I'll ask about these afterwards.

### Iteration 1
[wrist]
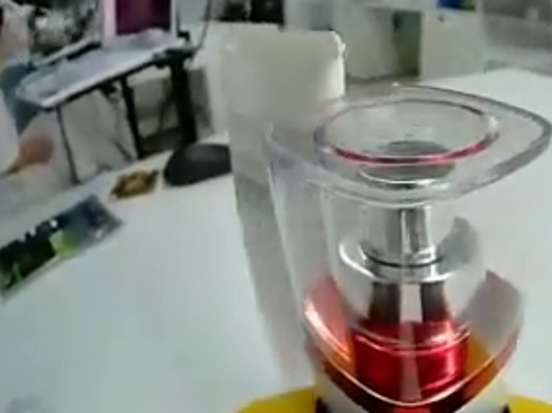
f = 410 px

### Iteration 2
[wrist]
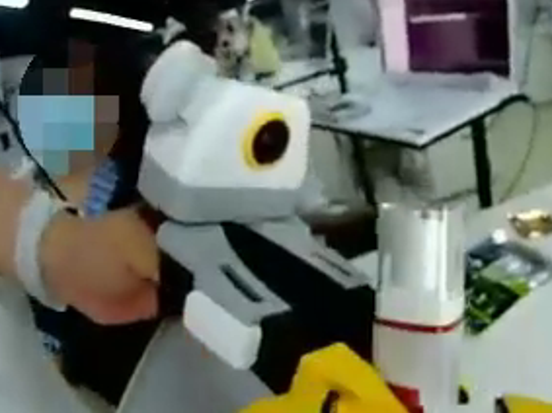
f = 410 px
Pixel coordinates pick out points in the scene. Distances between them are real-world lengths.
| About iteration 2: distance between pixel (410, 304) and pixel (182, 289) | 0.09m. |
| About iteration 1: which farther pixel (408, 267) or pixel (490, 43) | Pixel (490, 43). |
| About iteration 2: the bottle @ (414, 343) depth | 0.12m. |
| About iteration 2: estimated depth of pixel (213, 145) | 0.18m. |
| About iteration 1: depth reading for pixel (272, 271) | 0.13m. |
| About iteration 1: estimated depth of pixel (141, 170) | 0.55m. |
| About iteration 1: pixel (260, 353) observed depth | 0.25m. |
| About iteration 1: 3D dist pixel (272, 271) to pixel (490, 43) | 1.95m. |
